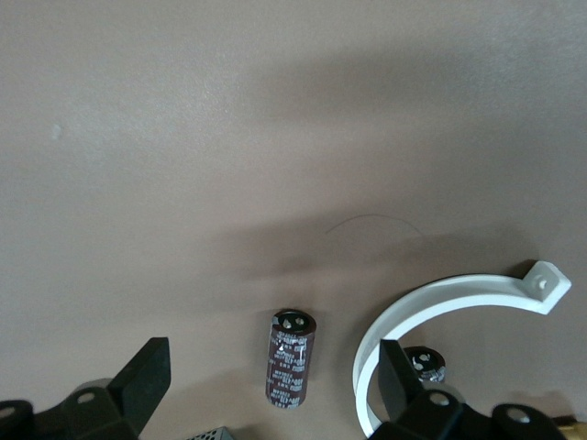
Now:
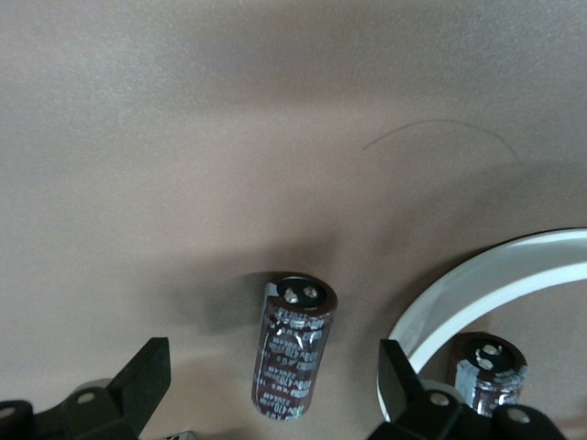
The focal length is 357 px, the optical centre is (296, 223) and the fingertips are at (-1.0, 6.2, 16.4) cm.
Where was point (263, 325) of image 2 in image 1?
[270, 344]
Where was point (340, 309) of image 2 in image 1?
[322, 332]
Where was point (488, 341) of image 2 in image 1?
[423, 351]
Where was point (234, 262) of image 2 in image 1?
[251, 304]
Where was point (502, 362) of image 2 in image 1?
[429, 365]
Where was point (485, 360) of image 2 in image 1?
[419, 364]
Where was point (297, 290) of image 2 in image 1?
[291, 320]
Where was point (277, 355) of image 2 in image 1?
[280, 362]
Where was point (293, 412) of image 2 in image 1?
[292, 402]
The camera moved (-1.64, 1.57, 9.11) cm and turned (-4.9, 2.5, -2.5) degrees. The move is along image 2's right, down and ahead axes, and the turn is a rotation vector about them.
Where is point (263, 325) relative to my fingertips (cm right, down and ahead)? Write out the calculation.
Same point in image 1: (270, 344)
Lens distortion: small
With the camera's turn undone = (270, 344) rotated by (4.9, -2.5, 2.5) degrees = (251, 310)
Shift in y = 310 - 325 = -15 px
Pixels from centre = 310 - 223 = 87 px
Depth = (focal length · move down - pixels from centre · move ahead) / shift = (357 · 1.57 - 87 · 9.11) / (-15) = (560.49 - 792.57) / (-15) = -232.08 / (-15) = 15.5 cm
Right of the camera = (x - centre x) · depth / focal length = (263 - 296) · 15.5 / 357 = -1.4 cm
Down from the camera = (y - centre y) · depth / focal length = (325 - 223) · 15.5 / 357 = 4.4 cm
Offset = (right, down, depth) - fingertips = (-1.4, 4.4, 15.5) - (-1.0, 6.2, 16.4) = (-0.4, -1.8, -0.9) cm
Would the fingertips close on that exact spot? no
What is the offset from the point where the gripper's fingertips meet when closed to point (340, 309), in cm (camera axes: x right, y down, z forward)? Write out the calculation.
Same point in image 1: (322, 332)
Lens distortion: small
With the camera's turn undone = (322, 332) rotated by (4.9, -2.5, 2.5) degrees = (302, 300)
Shift in x = 302 - 340 = -38 px
Pixels from centre = 302 - 296 = 6 px
Depth = (focal length · move right - pixels from centre · move ahead) / shift = (357 · (-1.64) - 6 · 9.11) / (-38) = (-585.48 - 54.66) / (-38) = -640.14 / (-38) = 16.8 cm
Right of the camera = (x - centre x) · depth / focal length = (340 - 296) · 16.8 / 357 = 2.1 cm
Down from the camera = (y - centre y) · depth / focal length = (309 - 223) · 16.8 / 357 = 4.0 cm
Offset = (right, down, depth) - fingertips = (2.1, 4.0, 16.8) - (-1.0, 6.2, 16.4) = (3.1, -2.2, 0.4) cm
Would the fingertips close on that exact spot? no
